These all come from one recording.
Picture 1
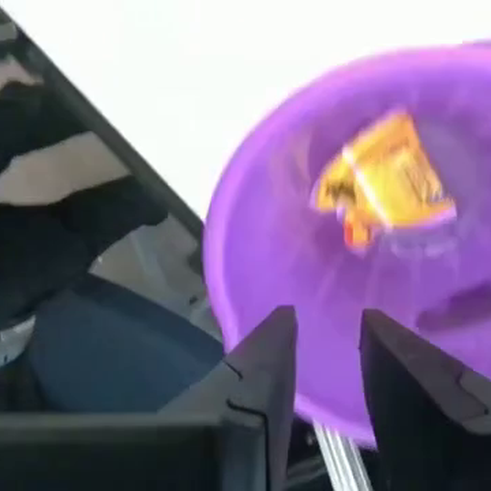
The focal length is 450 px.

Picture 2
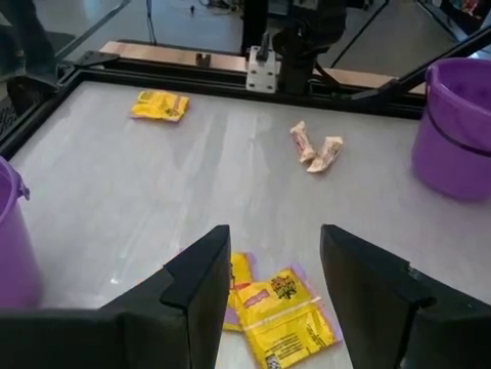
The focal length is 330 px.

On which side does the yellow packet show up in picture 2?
left

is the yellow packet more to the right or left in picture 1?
right

